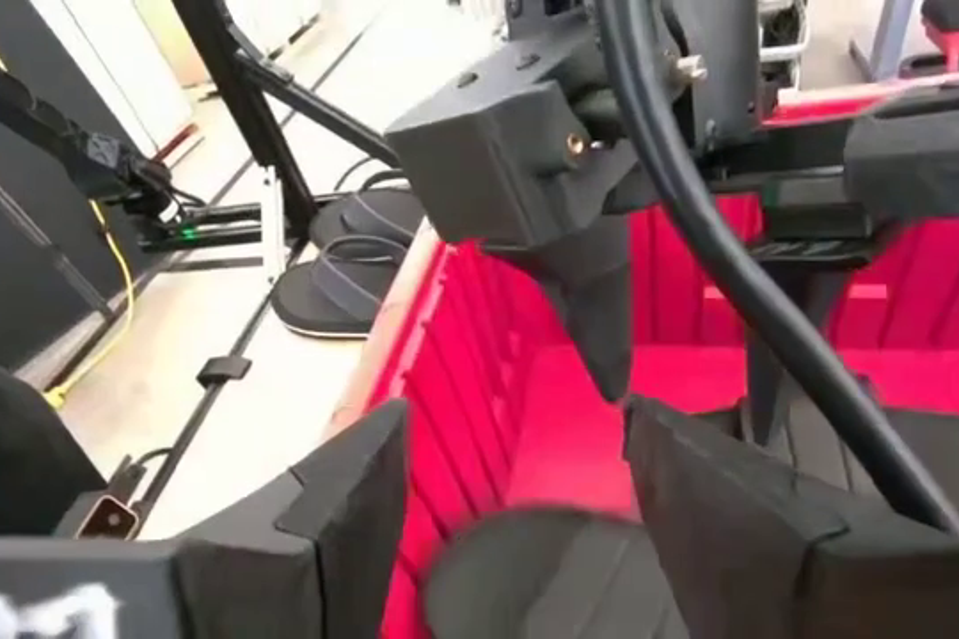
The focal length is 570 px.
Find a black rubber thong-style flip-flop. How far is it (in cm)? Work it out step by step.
Position in the image: (327, 293)
Opposite edges: (309, 334), (356, 236)
Size in pixels = √((356 − 309)² + (334 − 236)²) = 109 px
True size ≈ 12.0 cm
Depth = focal length × true size ÷ size in pixels = 570 × 12.0 ÷ 109 = 62.8 cm
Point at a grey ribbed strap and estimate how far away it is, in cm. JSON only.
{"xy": [350, 249], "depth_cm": 63.8}
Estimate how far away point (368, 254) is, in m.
0.63
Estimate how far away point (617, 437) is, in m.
0.42
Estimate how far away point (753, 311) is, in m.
0.08
